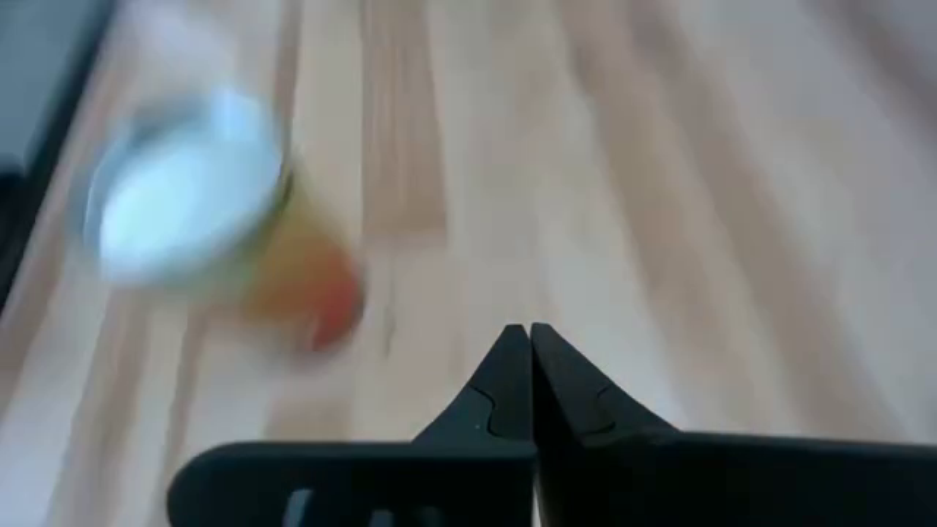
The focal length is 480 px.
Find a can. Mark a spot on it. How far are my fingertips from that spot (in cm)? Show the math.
Where the fingertips would meet: at (518, 350), depth ≈ 10.9 cm
Can: at (207, 227), depth ≈ 13.3 cm
Forward = object depth − fingertip depth = 13.3 − 10.9 = 2.4 cm
Right of the fingertips ≈ -8.5 cm
Down from the fingertips ≈ -3.0 cm
Distance = √(forward² + right² + down²) = √(2.4² + (-8.5)² + (-3.0)²) = 9.3 cm
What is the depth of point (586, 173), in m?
0.252
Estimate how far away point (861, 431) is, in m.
0.184
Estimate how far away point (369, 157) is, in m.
0.267
